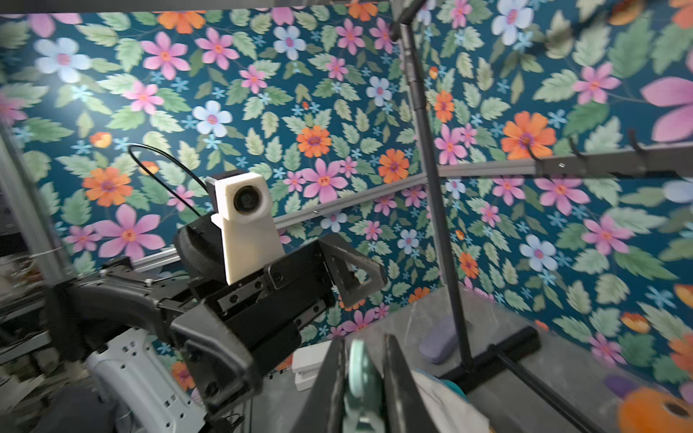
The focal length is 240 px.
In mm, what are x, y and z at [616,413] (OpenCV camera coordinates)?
(453, 333, 426)

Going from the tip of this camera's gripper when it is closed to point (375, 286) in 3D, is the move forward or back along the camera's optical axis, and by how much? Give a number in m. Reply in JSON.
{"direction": "forward", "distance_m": 0.094}

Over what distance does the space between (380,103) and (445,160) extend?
0.279 metres

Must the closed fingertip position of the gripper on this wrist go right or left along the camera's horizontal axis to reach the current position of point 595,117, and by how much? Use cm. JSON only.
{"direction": "right", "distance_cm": 41.4}

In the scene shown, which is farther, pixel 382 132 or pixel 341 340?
pixel 382 132

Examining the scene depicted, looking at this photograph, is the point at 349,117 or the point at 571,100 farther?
the point at 349,117

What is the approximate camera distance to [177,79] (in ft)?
1.948

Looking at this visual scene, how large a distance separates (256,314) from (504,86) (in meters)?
0.660

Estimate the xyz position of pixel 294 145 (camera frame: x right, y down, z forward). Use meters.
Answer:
(-0.184, -0.178, 0.705)

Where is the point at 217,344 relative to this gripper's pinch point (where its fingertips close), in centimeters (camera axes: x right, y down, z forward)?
(-8.7, 2.6, 5.4)

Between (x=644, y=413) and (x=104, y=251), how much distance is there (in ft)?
3.613

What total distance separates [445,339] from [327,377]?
25.98 inches

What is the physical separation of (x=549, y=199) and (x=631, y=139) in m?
0.181

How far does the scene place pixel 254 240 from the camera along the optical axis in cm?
20.0

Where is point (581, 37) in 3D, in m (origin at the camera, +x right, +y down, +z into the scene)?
(0.380, -0.276, 0.412)

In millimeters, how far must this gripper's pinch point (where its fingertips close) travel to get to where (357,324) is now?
803

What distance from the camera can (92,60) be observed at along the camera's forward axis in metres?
0.536

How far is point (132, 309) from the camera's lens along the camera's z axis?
28.9cm

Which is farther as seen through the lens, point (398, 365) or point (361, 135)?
point (361, 135)

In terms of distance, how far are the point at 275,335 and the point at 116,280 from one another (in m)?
0.290

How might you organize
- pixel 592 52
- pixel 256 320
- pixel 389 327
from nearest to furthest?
pixel 256 320 → pixel 592 52 → pixel 389 327

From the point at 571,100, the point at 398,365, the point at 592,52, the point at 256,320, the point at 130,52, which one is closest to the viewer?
the point at 398,365

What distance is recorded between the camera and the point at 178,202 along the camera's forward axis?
61.3cm

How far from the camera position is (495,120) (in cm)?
61.0

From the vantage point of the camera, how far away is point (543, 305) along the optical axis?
0.630 meters

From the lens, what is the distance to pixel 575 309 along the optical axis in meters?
0.556

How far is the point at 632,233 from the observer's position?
42.4cm
